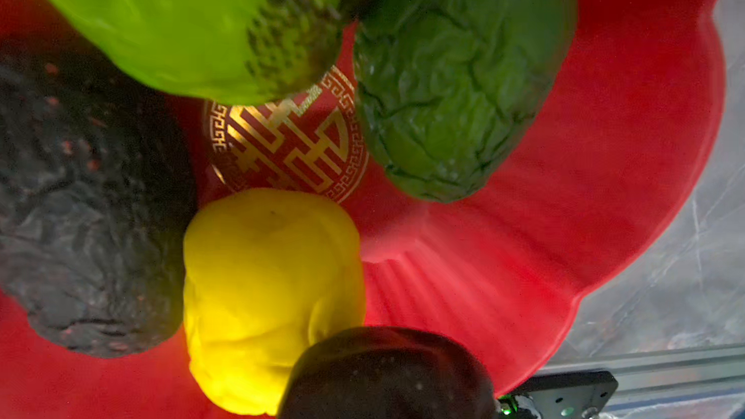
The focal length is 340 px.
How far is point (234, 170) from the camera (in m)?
0.130
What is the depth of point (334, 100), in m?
0.123
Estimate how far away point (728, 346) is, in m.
0.290
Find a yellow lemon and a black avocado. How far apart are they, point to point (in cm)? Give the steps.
Yellow lemon: pixel (269, 294), depth ≈ 8.8 cm
Black avocado: pixel (49, 189), depth ≈ 7.3 cm
Offset in the image plane ≈ 4.8 cm
Depth offset = 8.8 - 7.3 = 1.5 cm
Straight-line distance = √(offset in the image plane² + depth offset²) = √(4.8² + 1.5²) = 5.0 cm
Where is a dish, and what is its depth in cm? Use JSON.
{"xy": [590, 194], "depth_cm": 12.6}
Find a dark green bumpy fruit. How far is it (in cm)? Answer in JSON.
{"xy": [459, 73], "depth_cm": 7.5}
